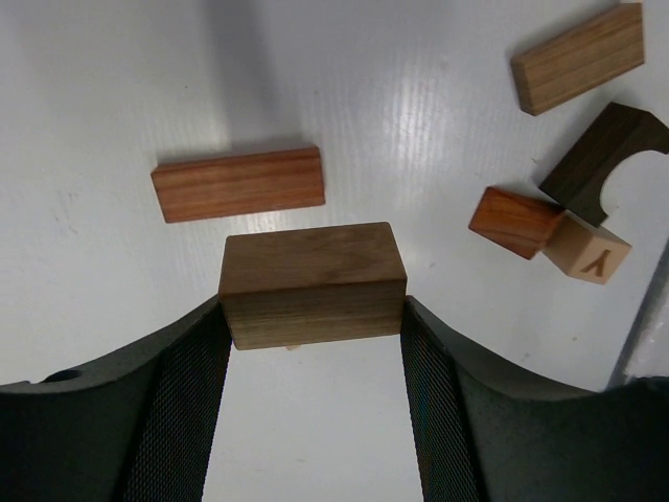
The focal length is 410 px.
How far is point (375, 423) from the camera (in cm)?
35.1
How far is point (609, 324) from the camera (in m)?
0.32
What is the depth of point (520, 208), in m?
0.24
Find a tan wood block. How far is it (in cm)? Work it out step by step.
Position in the image: (315, 284)
Edge pixels: (218, 295), (406, 277)
Apparent span = √((406 − 218)² + (295 − 277)²) = 189 px
Physical span ≈ 5.7 cm
Depth = focal length × physical span / apparent span = 410 × 5.7 / 189 = 12.4 cm
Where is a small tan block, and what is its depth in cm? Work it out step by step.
Position in the image: (589, 253)
Edge pixels: (570, 276), (601, 228)
Apparent span = √((601 − 570)² + (276 − 228)²) = 57 px
Physical span ≈ 3.3 cm
Depth = focal length × physical span / apparent span = 410 × 3.3 / 57 = 23.7 cm
